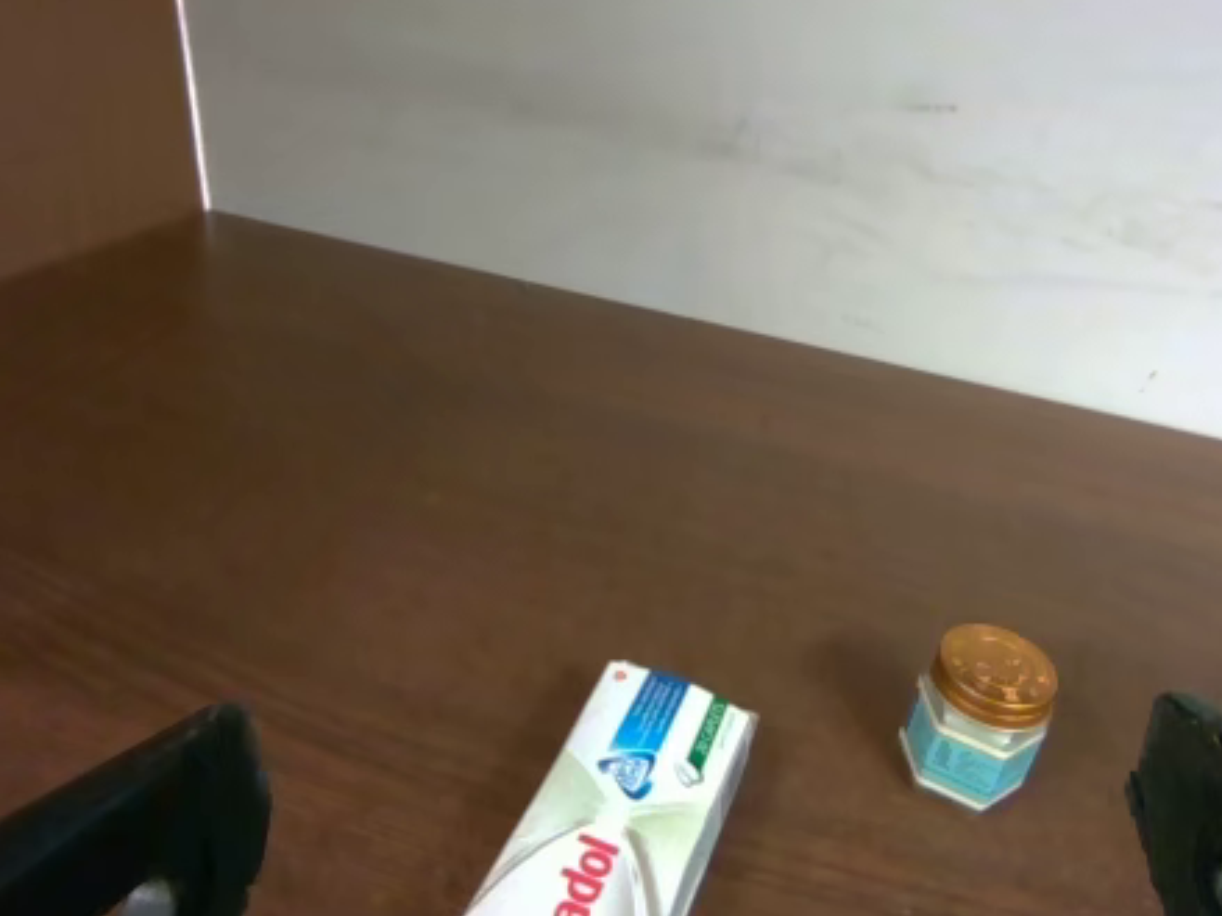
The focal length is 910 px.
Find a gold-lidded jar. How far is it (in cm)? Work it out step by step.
Location: (989, 686)
Opposite edges: (944, 793), (1013, 632)
Size in pixels = sqrt((1013 - 944)**2 + (793 - 632)**2) = 175 px
Physical size ~ 5.9 cm
Distance = focal length * physical size / size in pixels = 910 * 5.9 / 175 = 30.7 cm
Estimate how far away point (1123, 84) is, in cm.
53.0
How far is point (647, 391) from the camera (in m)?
0.537
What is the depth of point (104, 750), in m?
0.278
